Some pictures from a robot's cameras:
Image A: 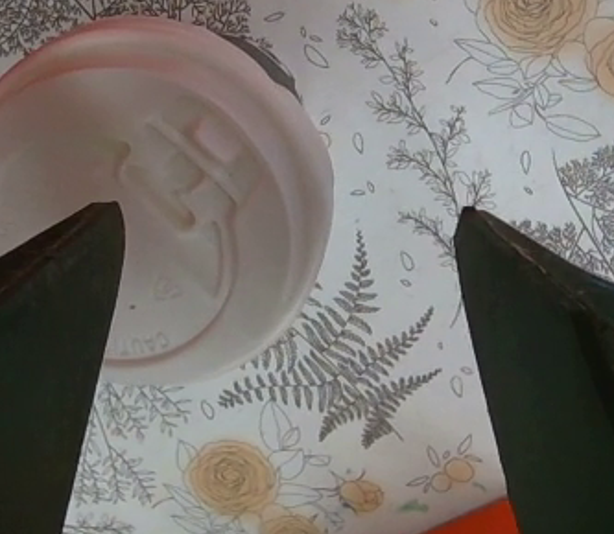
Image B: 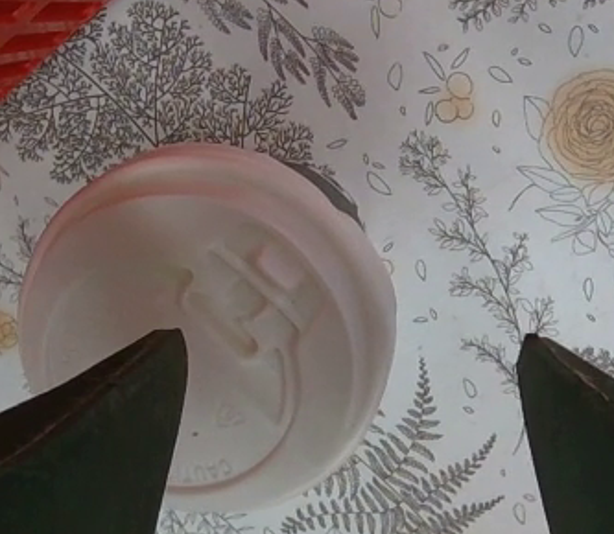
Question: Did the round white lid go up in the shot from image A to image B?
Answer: No.

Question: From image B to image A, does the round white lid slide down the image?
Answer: No.

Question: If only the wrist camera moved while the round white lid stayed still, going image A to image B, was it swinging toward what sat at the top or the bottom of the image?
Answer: The top.

